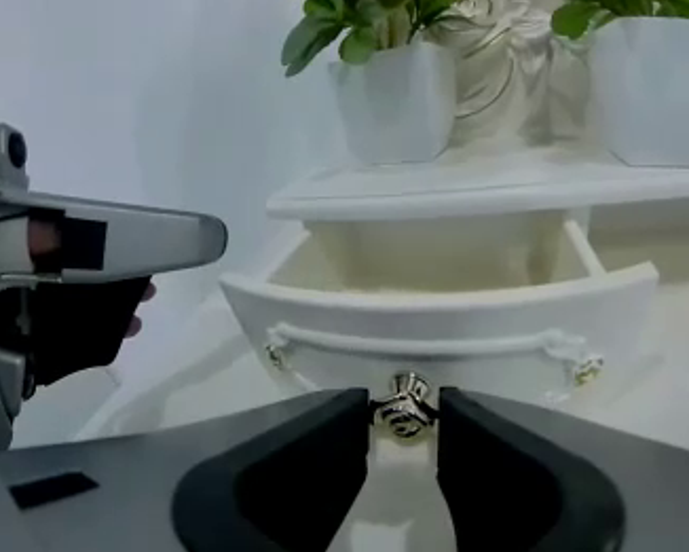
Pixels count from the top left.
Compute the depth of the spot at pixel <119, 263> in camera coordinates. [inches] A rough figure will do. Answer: 5 inches
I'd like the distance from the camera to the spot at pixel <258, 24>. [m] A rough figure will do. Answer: 0.26 metres
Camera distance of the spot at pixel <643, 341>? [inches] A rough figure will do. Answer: 5 inches
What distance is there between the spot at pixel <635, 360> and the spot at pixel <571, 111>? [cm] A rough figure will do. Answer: 18 centimetres
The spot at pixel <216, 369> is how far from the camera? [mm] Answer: 225 millimetres
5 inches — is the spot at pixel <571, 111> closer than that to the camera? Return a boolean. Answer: false
